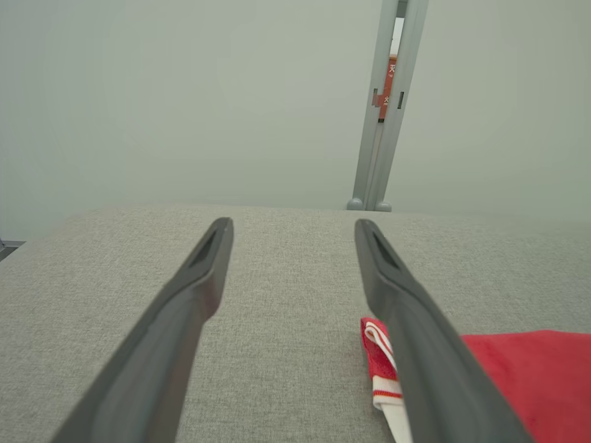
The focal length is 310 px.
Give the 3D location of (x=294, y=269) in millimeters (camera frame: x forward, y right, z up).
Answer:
(313, 0, -48)

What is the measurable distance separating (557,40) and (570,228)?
0.410m

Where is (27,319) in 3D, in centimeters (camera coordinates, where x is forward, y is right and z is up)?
(24.7, -22.9, -8.4)

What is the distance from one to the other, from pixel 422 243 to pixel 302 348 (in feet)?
0.702

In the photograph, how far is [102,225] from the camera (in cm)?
38.2

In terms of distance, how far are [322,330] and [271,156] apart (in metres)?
0.524

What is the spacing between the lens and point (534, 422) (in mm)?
170

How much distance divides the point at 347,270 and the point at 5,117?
838 millimetres

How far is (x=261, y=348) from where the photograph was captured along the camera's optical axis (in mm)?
234

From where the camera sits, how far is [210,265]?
81 millimetres

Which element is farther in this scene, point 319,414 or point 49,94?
point 49,94

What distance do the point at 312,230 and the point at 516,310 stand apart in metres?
0.221

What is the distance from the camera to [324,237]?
1.213 ft

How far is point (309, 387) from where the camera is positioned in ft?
0.692

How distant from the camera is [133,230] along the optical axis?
37.3 cm

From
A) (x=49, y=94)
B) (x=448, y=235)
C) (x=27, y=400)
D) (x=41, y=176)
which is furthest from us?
(x=41, y=176)

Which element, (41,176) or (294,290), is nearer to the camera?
(294,290)

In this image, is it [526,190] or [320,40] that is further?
[526,190]

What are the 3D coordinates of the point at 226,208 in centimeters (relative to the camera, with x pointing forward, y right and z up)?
(43.7, -9.9, 1.9)

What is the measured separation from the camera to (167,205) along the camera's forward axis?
441 millimetres

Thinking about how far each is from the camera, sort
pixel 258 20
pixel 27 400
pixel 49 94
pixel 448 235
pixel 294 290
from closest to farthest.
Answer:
pixel 27 400
pixel 294 290
pixel 448 235
pixel 258 20
pixel 49 94

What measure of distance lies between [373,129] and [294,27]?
10.60 inches

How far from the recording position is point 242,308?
0.869 feet
